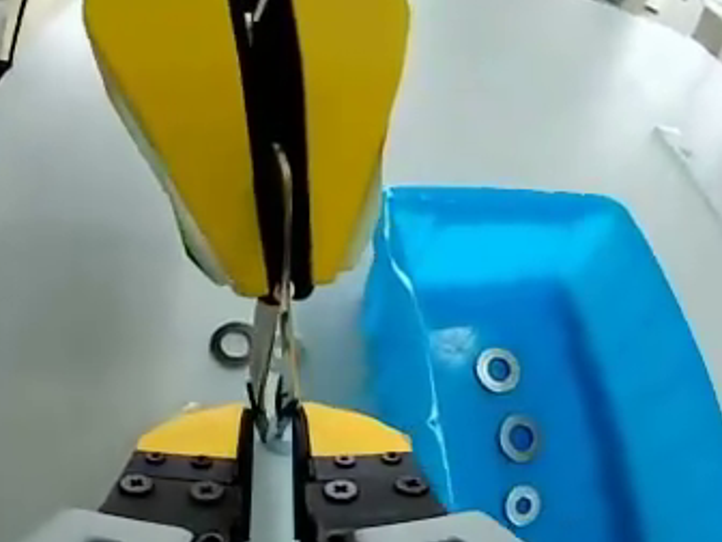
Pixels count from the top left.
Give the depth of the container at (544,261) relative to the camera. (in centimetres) Roughly 20.0 cm.
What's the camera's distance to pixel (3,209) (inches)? Roughly 6.9 in from the viewpoint.
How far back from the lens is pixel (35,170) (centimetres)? Pixel (35,170) sits about 19.5 cm away.
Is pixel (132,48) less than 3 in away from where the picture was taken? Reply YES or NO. YES
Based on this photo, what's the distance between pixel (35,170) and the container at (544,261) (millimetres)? Close to 265 mm.
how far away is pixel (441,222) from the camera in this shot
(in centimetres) I'd say 16.8 cm.
